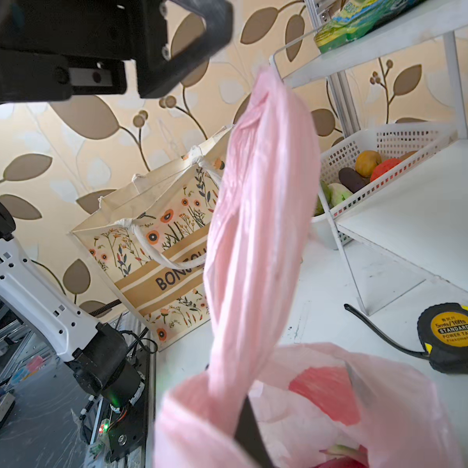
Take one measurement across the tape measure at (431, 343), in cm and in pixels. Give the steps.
True size ≈ 6.6 cm
Edge pixels: (431, 306), (431, 366)
Size in pixels = 366 − 306 = 60 px
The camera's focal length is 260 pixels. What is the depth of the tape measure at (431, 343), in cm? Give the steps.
Depth = focal length × true size / size in pixels = 260 × 6.6 / 60 = 28.6 cm
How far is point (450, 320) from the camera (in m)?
0.300
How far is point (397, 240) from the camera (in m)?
0.260
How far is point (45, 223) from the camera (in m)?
0.670
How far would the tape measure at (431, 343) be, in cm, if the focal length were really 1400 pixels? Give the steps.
Depth = focal length × true size / size in pixels = 1400 × 6.6 / 60 = 154.0 cm
